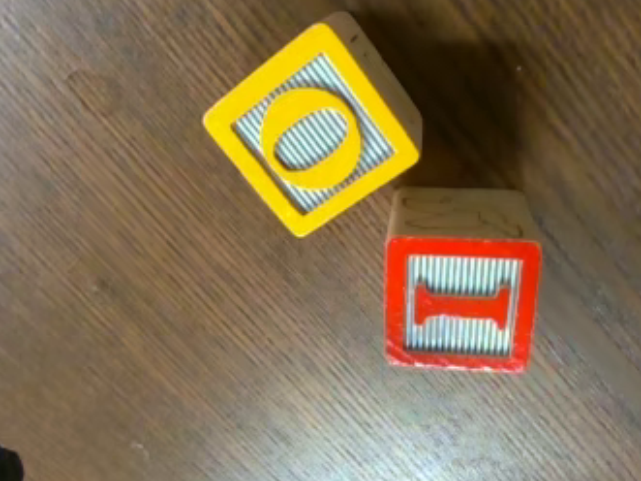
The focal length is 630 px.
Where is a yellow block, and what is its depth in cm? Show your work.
Pixel: (326, 82)
Edges: (269, 59), (367, 194)
Span in the image = √((367 − 269)² + (194 − 59)²) = 167 px
Actual span ≈ 3.0 cm
Depth = focal length × actual span / span in the image = 630 × 3.0 / 167 = 11.3 cm
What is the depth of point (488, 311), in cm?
12.6
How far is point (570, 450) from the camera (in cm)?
17.3
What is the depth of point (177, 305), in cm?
17.3
